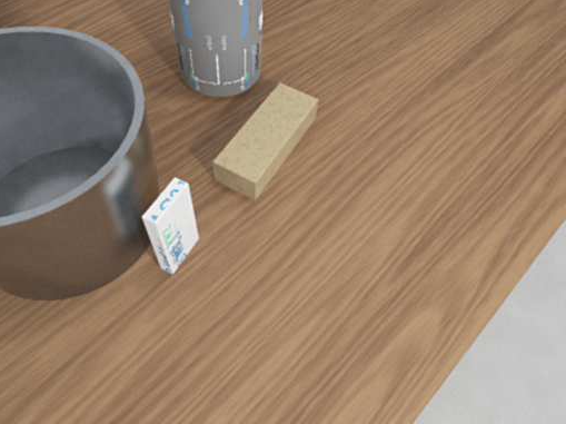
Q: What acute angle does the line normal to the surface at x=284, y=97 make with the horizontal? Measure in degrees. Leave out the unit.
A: 90
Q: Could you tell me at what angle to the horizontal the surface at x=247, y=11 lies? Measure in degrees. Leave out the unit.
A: 90
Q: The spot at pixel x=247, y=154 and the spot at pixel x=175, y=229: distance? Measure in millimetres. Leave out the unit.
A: 81
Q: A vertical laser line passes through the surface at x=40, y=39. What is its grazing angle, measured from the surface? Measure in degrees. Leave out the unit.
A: 2
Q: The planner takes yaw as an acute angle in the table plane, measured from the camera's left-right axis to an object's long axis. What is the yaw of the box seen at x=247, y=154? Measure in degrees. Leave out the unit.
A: 61
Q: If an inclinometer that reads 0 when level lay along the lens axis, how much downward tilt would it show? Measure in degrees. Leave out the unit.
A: 57
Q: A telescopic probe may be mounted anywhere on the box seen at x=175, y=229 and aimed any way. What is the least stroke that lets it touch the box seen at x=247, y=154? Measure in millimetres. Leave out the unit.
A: 44
